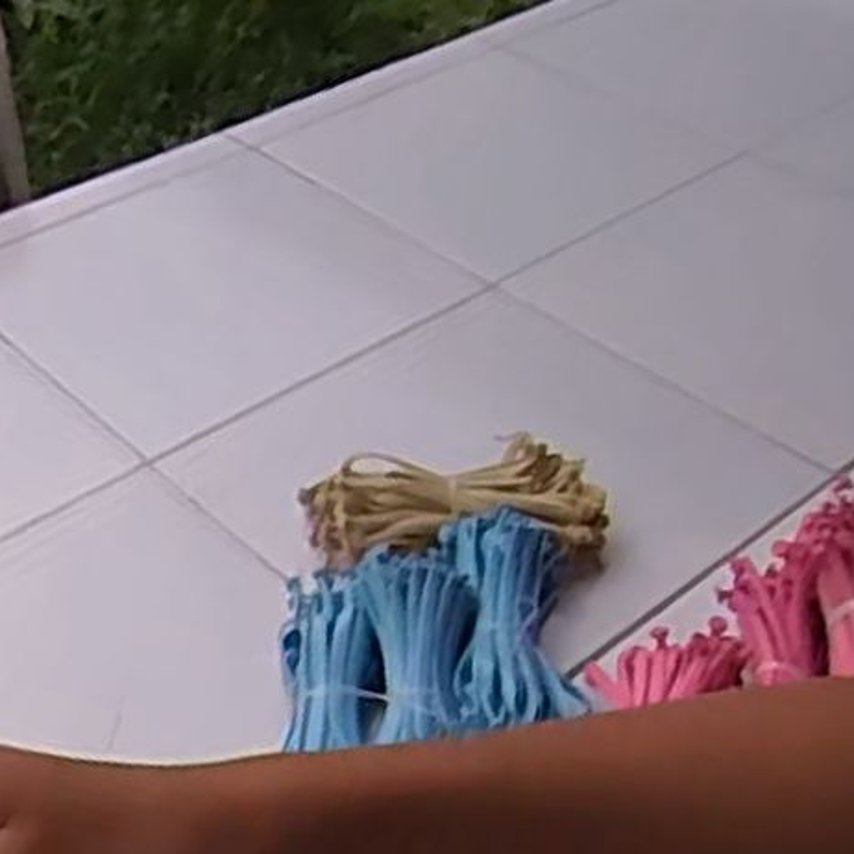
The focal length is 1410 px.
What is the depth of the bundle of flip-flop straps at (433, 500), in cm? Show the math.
Endpoints: (298, 504), (607, 496)
Actual size ≈ 23.6 cm
Size in the image = √((607 - 298)² + (504 - 496)²) = 309 px
Depth = focal length × actual size / size in the image = 1410 × 23.6 / 309 = 107.7 cm
